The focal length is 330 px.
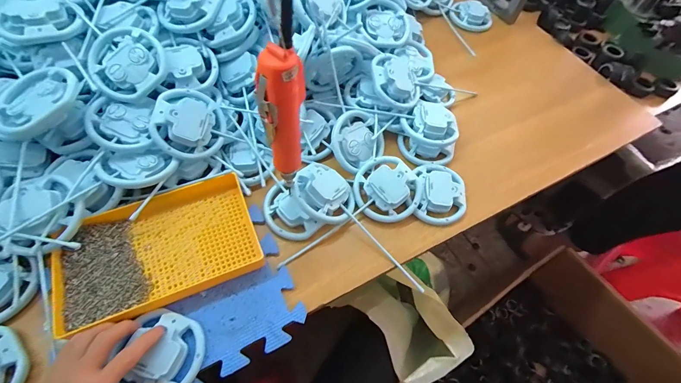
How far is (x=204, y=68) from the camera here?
515mm

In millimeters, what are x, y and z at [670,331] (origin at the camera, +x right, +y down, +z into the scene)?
(1278, 540, 1274)

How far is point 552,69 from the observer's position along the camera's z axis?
74.3 centimetres

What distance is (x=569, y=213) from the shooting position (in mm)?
1243

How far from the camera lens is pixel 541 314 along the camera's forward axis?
1210mm

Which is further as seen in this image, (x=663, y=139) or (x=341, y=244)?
(x=663, y=139)

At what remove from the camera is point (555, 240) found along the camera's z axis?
1.24 metres

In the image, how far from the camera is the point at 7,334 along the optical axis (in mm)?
398

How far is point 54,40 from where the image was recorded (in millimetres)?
456

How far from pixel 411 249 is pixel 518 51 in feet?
1.90

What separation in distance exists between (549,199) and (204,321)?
136.4cm

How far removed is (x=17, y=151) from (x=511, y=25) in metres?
1.00

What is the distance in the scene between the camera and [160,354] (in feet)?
1.22

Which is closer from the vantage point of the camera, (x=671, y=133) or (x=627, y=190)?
(x=627, y=190)

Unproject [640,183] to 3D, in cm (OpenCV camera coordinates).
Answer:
(93.3, -2.3, 102.4)

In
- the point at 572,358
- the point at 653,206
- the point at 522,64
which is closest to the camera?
the point at 522,64

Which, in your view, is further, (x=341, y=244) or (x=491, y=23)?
(x=491, y=23)

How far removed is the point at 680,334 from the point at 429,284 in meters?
1.11

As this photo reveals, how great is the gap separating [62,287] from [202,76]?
0.34 metres

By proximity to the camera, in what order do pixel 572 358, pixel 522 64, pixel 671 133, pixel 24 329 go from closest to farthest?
pixel 24 329 → pixel 522 64 → pixel 572 358 → pixel 671 133

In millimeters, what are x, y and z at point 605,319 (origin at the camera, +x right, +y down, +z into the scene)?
(863, 417, 1072)

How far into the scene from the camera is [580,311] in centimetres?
112.7
